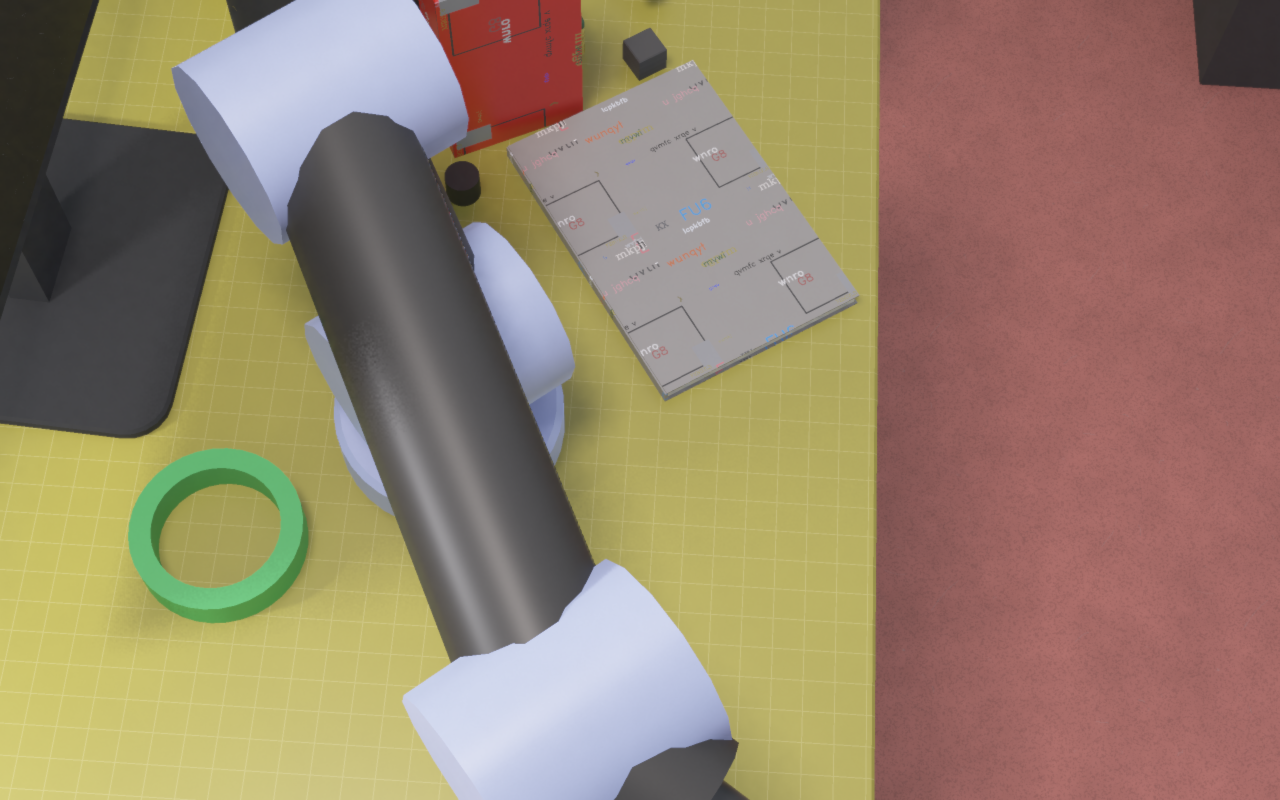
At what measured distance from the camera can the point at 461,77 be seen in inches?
47.04

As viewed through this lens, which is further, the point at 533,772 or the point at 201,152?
the point at 201,152

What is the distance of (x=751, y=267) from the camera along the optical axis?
122.5cm

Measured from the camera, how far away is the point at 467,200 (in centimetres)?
124.8

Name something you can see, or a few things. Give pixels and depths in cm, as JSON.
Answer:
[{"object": "cap", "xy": [462, 183], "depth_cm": 123.9}, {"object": "book", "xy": [681, 229], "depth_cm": 123.6}]

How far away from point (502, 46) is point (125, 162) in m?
0.267

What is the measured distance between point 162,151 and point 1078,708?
1133 millimetres

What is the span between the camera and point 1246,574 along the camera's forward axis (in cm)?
201.9

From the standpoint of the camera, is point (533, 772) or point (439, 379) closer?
point (533, 772)

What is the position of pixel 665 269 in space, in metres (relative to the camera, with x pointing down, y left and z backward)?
(-0.083, -0.016, -1.223)

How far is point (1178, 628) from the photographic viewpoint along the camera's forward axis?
1991 mm

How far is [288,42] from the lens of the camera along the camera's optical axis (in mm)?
957

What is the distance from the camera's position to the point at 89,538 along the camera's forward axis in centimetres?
114.8

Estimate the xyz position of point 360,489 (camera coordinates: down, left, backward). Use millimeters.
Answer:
(54, 169, -1165)

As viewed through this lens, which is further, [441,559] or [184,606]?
[184,606]

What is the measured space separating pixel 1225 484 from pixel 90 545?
4.348 feet

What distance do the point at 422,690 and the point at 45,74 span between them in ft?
1.576

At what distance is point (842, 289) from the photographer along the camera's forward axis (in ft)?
3.999
